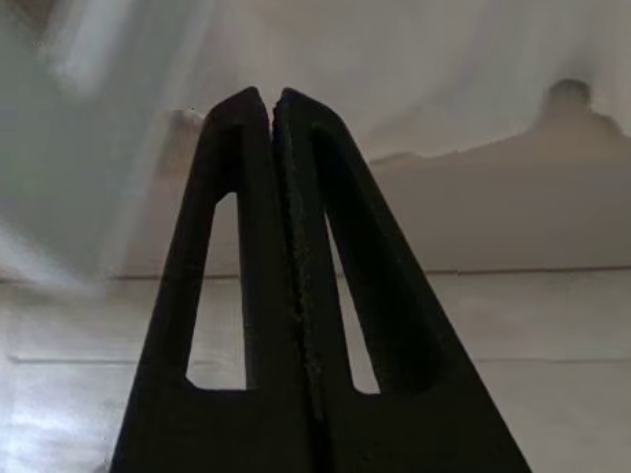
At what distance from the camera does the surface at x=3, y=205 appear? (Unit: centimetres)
28.8
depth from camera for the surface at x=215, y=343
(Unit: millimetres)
1237
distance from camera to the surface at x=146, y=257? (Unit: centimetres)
117.7
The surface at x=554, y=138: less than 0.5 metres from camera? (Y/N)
N
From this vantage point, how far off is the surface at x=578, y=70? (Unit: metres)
0.886
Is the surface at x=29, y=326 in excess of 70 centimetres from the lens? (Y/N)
Y
